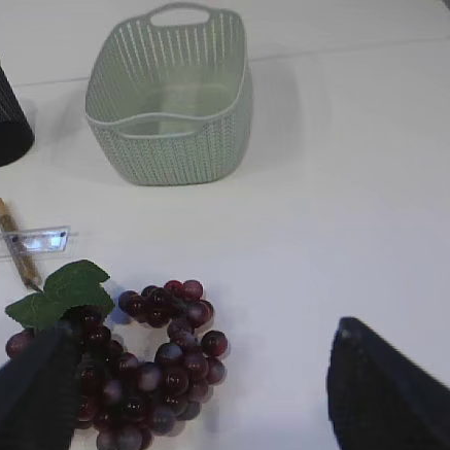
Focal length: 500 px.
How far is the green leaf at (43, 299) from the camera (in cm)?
35.9
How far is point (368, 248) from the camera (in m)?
0.433
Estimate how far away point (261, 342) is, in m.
0.389
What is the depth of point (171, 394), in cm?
32.3
